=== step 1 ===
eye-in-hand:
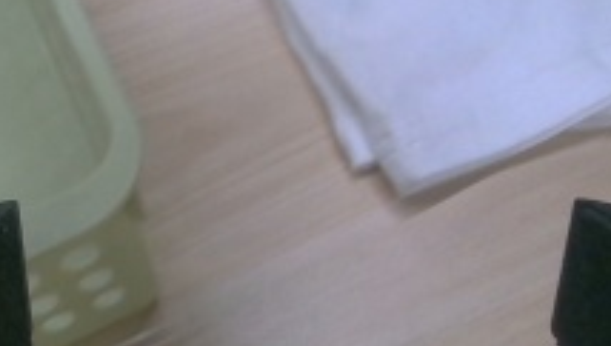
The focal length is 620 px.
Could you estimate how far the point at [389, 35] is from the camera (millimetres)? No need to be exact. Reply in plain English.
The point at [389, 35] sits about 235 mm away.
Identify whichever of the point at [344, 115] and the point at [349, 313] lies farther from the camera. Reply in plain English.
The point at [344, 115] sits farther back.
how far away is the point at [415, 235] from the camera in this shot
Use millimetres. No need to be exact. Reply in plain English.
Maybe 208 mm.
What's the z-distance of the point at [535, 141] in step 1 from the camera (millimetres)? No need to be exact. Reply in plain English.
220 mm from the camera.
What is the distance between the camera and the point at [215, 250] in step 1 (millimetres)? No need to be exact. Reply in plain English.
Looks like 202 mm.
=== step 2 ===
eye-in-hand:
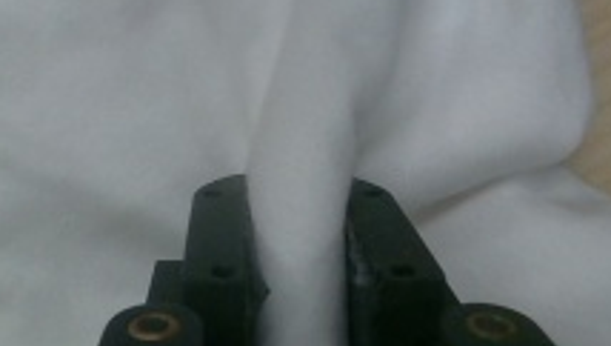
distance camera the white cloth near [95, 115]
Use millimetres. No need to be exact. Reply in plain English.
Somewhere near 98 mm.
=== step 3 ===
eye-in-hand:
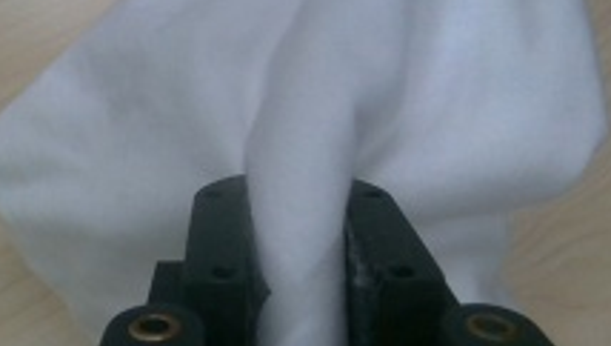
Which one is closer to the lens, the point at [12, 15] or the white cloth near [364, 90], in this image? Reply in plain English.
The white cloth near [364, 90] is closer to the camera.
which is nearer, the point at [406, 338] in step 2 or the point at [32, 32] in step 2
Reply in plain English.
The point at [406, 338] in step 2 is nearer.
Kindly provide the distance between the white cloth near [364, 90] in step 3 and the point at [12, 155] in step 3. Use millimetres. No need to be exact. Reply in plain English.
approx 96 mm
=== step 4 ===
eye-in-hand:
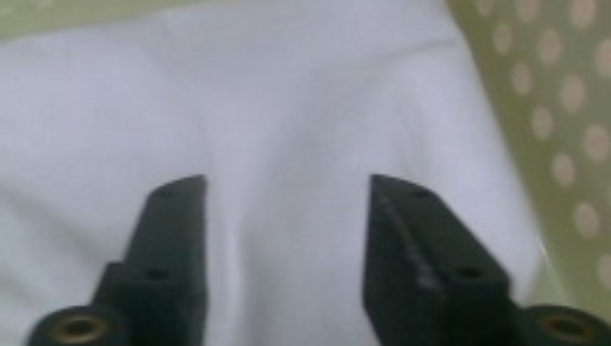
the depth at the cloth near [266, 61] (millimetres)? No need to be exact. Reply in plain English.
I'd estimate 188 mm.
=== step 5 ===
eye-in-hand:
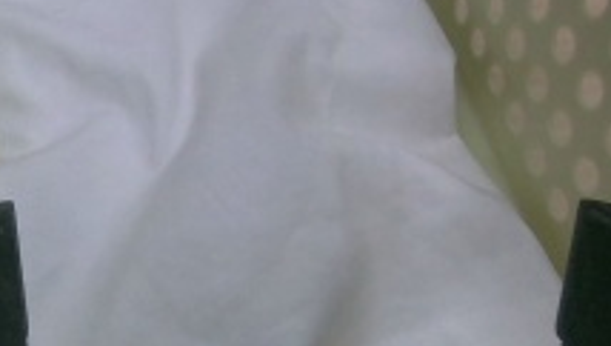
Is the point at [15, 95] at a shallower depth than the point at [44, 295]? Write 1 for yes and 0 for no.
0
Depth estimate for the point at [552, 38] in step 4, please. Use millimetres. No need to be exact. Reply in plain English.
About 177 mm from the camera.
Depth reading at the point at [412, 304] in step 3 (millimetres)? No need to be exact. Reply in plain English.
It's roughly 77 mm from the lens.
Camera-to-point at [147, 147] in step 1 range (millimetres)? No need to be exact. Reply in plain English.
I'd say 221 mm.
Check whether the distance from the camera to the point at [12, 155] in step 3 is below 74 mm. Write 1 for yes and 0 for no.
0
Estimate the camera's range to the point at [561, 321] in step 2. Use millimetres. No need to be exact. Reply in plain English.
95 mm or so.
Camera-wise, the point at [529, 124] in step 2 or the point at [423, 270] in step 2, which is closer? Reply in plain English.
Closer: the point at [423, 270] in step 2
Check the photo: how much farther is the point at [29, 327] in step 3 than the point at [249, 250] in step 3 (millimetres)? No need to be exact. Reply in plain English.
Looks like 102 mm.
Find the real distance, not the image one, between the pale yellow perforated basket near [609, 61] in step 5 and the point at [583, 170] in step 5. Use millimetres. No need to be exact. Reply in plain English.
Roughly 29 mm.
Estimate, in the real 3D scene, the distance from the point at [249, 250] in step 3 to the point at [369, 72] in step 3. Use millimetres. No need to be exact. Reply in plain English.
37 mm or so.
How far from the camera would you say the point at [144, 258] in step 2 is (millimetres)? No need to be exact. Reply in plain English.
I'd say 92 mm.
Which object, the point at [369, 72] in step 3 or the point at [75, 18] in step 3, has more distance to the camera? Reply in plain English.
It would be the point at [75, 18] in step 3.
